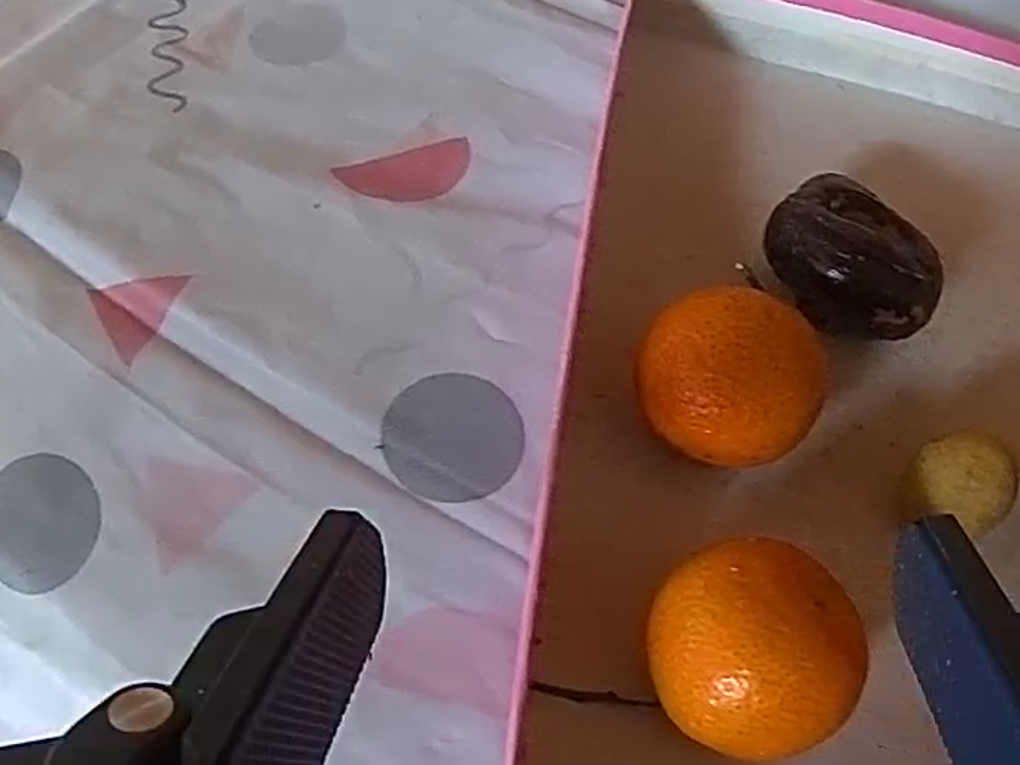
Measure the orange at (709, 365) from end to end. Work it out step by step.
True size ≈ 3.8 cm
Opposite edges: (646, 334), (816, 418)
Apparent size = √((816 − 646)² + (418 − 334)²) = 190 px
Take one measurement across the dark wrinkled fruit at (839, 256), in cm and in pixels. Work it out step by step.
True size ≈ 4.5 cm
Opposite edges: (777, 204), (923, 325)
Apparent size = √((923 − 777)² + (325 − 204)²) = 190 px
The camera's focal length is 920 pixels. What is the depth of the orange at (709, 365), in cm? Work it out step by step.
Depth = focal length × true size ÷ apparent size = 920 × 3.8 ÷ 190 = 18.4 cm
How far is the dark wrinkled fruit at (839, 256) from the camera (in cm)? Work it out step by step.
Depth = focal length × true size ÷ apparent size = 920 × 4.5 ÷ 190 = 21.8 cm
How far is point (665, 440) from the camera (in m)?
0.199
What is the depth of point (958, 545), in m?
0.104
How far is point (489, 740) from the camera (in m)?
0.154
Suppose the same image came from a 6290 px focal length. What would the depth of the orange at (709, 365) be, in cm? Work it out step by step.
Depth = focal length × true size ÷ apparent size = 6290 × 3.8 ÷ 190 = 125.8 cm
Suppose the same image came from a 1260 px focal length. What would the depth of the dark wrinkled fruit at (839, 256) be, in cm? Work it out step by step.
Depth = focal length × true size ÷ apparent size = 1260 × 4.5 ÷ 190 = 29.8 cm
